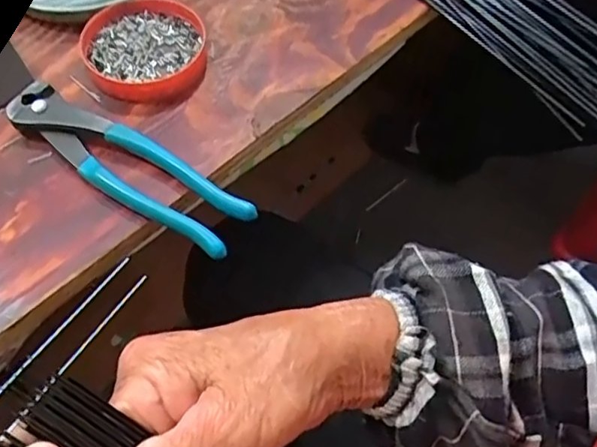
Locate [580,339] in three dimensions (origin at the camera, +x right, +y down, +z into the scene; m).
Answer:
(0.133, 0.055, 0.272)

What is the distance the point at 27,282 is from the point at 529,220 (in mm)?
1078

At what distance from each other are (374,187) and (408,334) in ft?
3.49

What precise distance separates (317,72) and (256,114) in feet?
0.18

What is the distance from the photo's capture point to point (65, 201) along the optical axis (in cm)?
33.1

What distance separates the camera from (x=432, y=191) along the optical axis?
1237 millimetres

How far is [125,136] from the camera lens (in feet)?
1.12

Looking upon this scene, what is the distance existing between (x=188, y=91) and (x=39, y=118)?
0.303 feet

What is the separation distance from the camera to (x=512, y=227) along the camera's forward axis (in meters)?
1.22

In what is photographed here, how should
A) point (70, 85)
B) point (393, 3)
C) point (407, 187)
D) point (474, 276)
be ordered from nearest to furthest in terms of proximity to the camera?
1. point (474, 276)
2. point (70, 85)
3. point (393, 3)
4. point (407, 187)

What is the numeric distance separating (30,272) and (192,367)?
0.14 metres

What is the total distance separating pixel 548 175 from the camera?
3.506 ft

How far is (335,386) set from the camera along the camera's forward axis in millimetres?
248

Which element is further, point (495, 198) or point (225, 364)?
point (495, 198)

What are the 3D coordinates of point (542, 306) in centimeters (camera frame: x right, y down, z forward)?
(11.8, 4.0, 27.7)

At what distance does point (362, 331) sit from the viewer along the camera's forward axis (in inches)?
9.92

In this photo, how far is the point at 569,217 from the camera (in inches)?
44.35

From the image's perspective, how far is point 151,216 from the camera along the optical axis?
324 mm

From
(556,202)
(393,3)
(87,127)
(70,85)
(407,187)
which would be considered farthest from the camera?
(407,187)

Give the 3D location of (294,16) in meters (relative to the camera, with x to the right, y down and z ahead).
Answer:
(-0.003, -0.155, 0.423)

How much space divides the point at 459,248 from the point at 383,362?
3.580ft

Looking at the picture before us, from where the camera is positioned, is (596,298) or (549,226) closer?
(596,298)

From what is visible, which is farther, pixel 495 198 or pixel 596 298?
pixel 495 198
